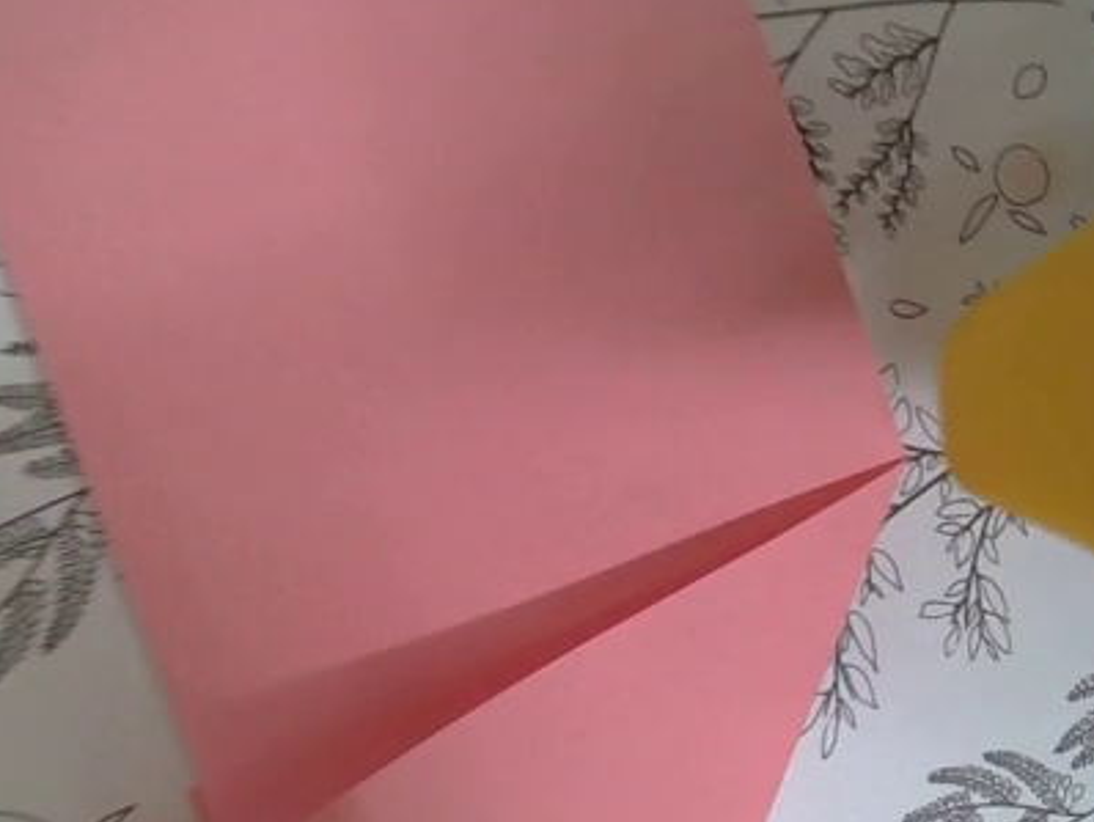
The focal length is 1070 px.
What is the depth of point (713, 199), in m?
0.142
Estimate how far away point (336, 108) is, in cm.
13.1
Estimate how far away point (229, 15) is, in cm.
12.8
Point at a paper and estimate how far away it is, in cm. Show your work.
Pixel: (410, 224)
Edges: (107, 521), (850, 298)
Size in the image = √((850 − 107)² + (521 − 298)²) = 776 px
Real size ≈ 10.2 cm
Depth = focal length × real size / size in the image = 1070 × 10.2 / 776 = 14.1 cm
